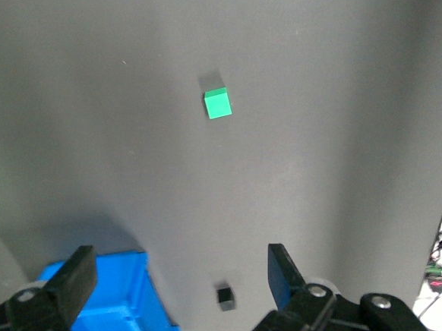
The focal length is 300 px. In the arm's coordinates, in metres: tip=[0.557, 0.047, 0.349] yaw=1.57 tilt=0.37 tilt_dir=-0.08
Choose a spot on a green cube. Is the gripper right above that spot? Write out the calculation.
Green cube: at (218, 104)
Where the gripper would land: (200, 94)
Error right in the image: about 0.028 m
Error up in the image: about -0.009 m
Image right, in the arm's axes = (cos(yaw), sin(yaw)) = (cos(1.57), sin(1.57)) = (0.001, 1.000)
Image up, in the arm's axes = (-sin(yaw), cos(yaw)) = (-1.000, 0.001)
Move = error right * image right + error up * image up = 0.028 * (0.001, 1.000) + (-0.009) * (-1.000, 0.001) = (0.009, 0.028) m
Goal = tip + move = (0.557, 0.047) + (0.009, 0.028) = (0.566, 0.075) m
Distance to move = sqrt(0.009^2 + 0.028^2) = 0.029 m
Lined up (within 0.02 m)? 0.029 >= 0.02, so no
